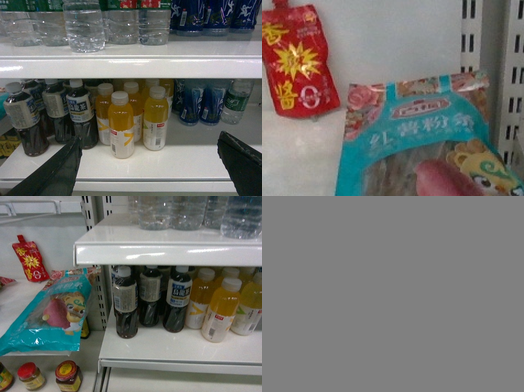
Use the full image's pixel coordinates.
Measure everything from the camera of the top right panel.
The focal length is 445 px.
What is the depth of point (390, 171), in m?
0.46
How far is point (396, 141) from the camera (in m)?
0.50
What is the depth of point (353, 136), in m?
0.55
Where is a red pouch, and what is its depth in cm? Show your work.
Location: (294, 60)
Edge pixels: (264, 61), (327, 42)
Size in the image = √((327 - 264)² + (61 - 42)²) = 66 px
Physical size ≈ 8.9 cm
Depth = focal length × physical size / size in the image = 445 × 8.9 / 66 = 60.0 cm
